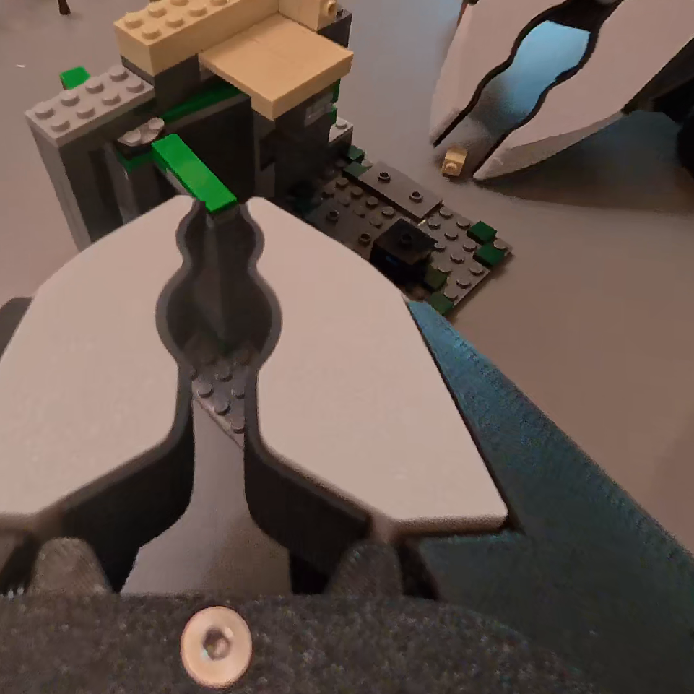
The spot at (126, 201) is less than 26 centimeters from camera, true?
Yes
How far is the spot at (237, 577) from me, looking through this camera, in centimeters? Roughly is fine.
17
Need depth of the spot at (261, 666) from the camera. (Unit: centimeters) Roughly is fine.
5
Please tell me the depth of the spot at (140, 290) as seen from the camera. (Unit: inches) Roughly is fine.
4
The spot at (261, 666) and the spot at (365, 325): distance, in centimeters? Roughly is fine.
5
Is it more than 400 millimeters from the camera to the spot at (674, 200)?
No
